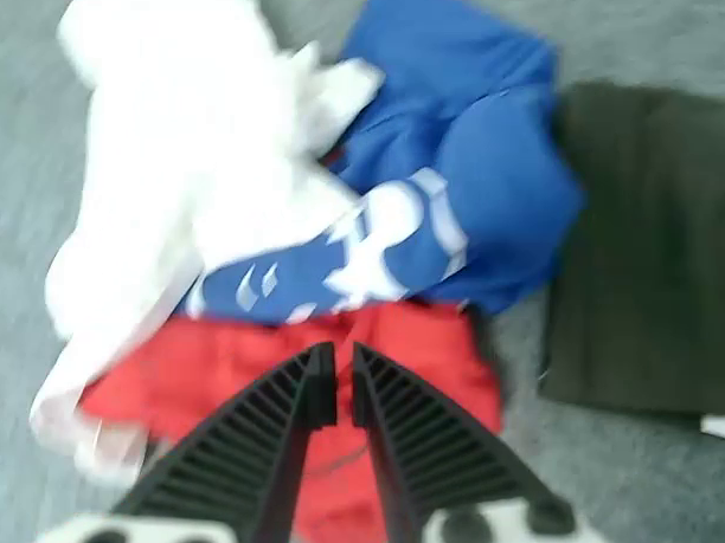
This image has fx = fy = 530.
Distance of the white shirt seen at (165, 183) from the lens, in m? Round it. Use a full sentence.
Along the camera's viewing axis, the white shirt seen at (165, 183) is 0.24 meters out.

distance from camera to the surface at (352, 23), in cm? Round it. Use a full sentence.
The range from the camera to the surface at (352, 23) is 31 centimeters.

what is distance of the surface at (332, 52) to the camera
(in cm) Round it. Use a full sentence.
The estimated depth of the surface at (332, 52) from the camera is 31 centimeters.

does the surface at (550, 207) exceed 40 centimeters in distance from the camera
No

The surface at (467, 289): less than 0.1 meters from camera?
No

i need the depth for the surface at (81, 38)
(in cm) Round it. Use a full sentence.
The z-distance from the camera to the surface at (81, 38) is 29 centimeters.

